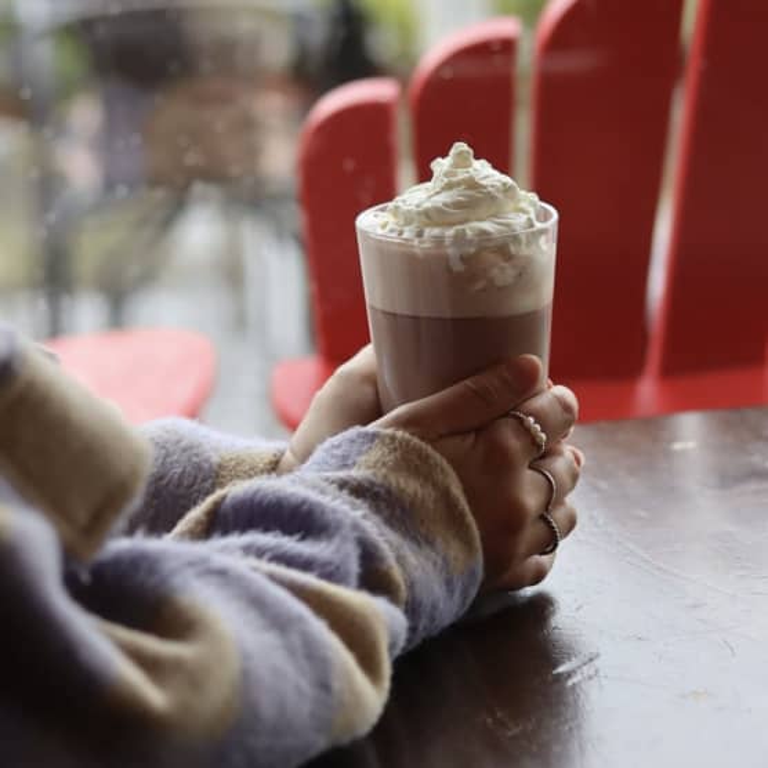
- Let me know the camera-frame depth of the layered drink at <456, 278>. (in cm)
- roughly 69.9 cm
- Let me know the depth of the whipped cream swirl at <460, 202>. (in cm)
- roughly 69.9 cm
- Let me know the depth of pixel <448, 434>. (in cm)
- roughly 69.0 cm
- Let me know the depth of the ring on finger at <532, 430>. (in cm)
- roughly 70.7 cm
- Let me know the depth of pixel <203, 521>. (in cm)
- roughly 66.8 cm
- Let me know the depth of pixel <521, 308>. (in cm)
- roughly 71.5 cm
